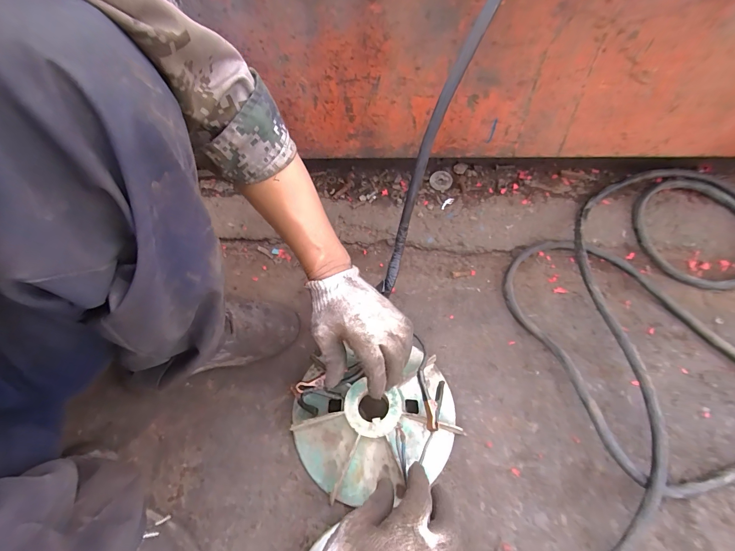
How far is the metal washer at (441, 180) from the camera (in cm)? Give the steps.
Opposite edges: (428, 181), (453, 181)
True size ≈ 4.9 cm
Size in the image = 453 - 428 = 25 px
Focal length ≈ 330 px
Distance = focal length · true size / size in the image = 330 · 4.9 / 25 = 64.7 cm
